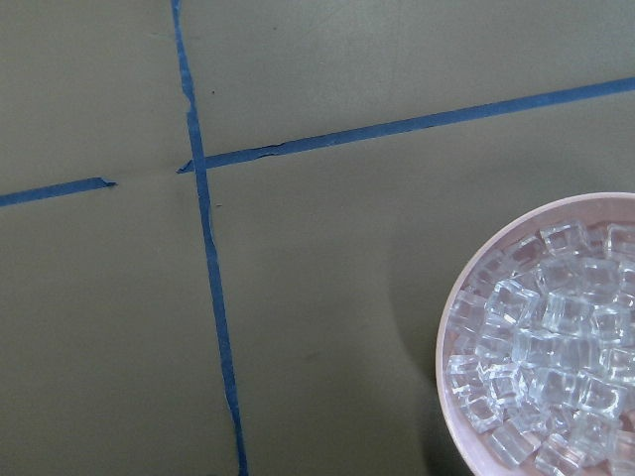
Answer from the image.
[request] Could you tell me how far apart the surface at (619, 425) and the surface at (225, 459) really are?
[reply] approx 28.8 cm
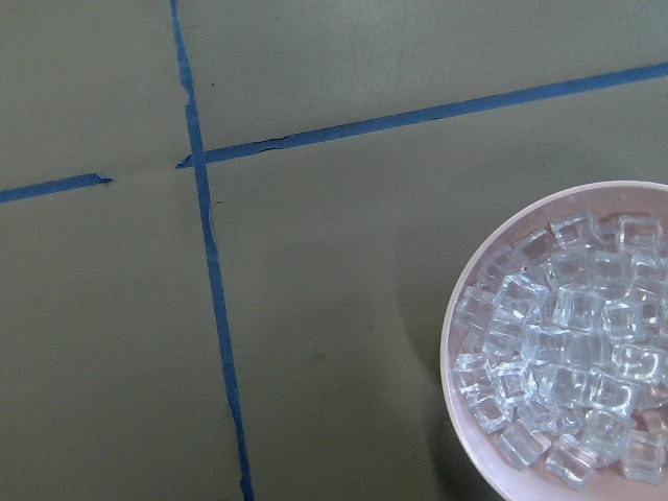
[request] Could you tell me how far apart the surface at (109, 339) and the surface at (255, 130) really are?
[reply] approx 20.5 cm
